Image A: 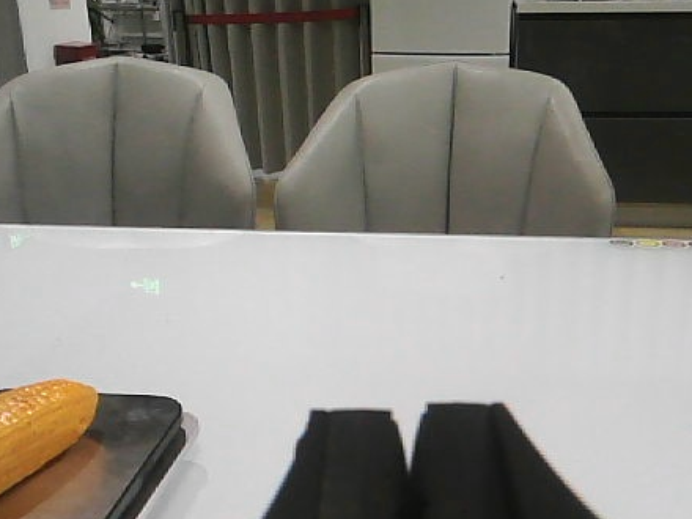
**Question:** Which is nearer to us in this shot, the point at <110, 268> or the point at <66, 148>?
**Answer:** the point at <110, 268>

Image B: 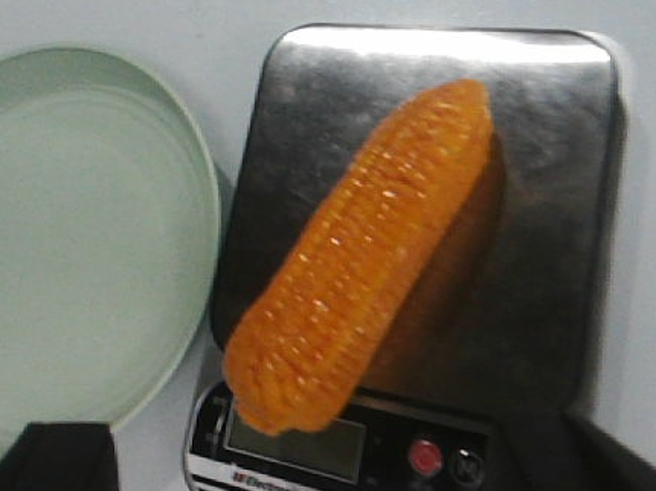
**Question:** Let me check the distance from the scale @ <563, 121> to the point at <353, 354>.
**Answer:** about 11.3 cm

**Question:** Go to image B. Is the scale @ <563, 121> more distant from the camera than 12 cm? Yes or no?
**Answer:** yes

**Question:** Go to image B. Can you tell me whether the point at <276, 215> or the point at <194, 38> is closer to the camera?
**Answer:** the point at <276, 215>

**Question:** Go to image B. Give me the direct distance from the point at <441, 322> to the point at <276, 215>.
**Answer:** about 7.6 cm

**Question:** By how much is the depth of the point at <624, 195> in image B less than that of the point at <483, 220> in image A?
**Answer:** 84.8 cm

